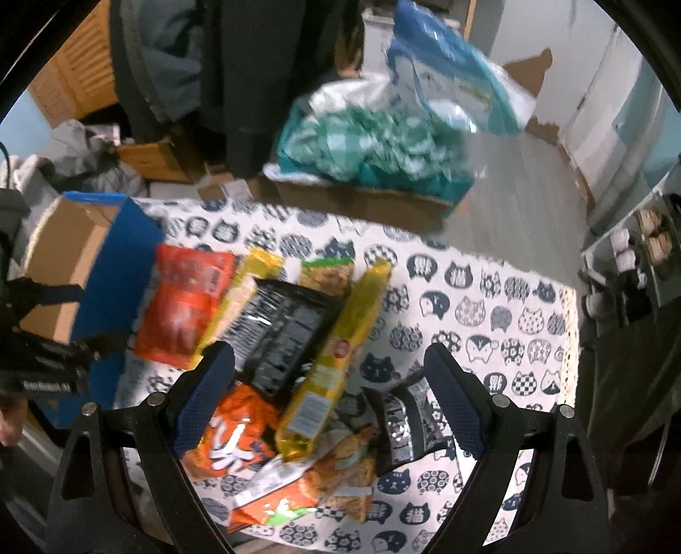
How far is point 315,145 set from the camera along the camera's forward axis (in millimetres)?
377

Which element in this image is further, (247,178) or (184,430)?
(247,178)

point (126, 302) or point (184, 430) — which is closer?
point (184, 430)

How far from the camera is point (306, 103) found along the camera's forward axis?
43.9 cm

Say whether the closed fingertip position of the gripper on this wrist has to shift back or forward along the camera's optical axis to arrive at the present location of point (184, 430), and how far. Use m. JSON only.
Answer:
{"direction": "back", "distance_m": 0.066}

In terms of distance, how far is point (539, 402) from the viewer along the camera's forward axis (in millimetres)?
239

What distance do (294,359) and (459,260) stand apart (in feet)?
0.761

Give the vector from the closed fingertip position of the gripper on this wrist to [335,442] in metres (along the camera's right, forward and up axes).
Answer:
(0.003, 0.041, -0.090)

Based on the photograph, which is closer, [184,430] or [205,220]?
[184,430]

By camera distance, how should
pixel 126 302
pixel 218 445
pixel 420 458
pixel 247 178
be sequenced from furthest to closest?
pixel 247 178
pixel 126 302
pixel 420 458
pixel 218 445

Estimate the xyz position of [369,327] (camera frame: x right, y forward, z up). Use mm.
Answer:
(35, 231, -46)

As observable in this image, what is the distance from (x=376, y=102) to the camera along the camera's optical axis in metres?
0.434

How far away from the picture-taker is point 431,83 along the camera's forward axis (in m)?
0.264

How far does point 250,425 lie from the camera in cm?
19.5

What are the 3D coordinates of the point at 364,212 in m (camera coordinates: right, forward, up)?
(0.070, 0.506, 0.124)

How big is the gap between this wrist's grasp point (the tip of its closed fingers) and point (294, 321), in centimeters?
10.1

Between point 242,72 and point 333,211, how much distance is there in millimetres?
314

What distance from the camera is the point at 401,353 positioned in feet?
0.956

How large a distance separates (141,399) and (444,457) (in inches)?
15.00

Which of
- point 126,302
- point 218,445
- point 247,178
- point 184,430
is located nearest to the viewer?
point 184,430

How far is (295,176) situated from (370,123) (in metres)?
0.157

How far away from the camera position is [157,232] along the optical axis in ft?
1.040

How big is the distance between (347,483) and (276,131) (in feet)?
1.625

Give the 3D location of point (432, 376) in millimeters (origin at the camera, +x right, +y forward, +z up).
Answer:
(43, 99, -43)

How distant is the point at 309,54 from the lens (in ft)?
1.154

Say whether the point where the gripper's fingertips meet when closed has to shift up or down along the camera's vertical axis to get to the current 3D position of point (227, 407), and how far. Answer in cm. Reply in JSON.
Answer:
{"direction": "down", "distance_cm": 8.2}

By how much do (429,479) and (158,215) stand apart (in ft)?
1.738
